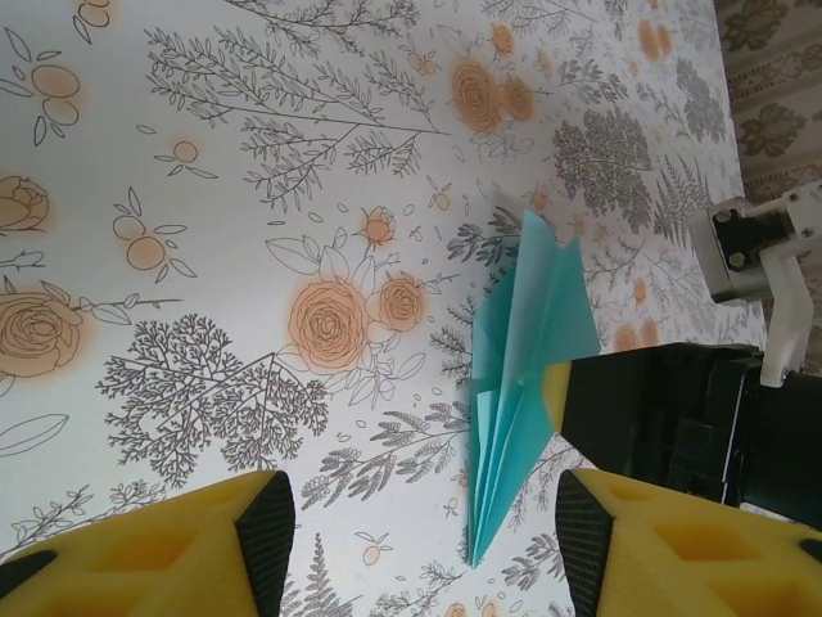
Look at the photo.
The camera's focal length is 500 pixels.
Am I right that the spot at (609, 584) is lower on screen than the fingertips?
yes
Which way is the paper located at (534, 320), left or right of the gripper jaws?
right
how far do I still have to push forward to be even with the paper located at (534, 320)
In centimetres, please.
19.1 cm
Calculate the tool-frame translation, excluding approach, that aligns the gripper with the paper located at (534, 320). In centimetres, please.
right by 6.7 cm; down by 6.2 cm
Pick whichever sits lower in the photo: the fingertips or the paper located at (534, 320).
the fingertips
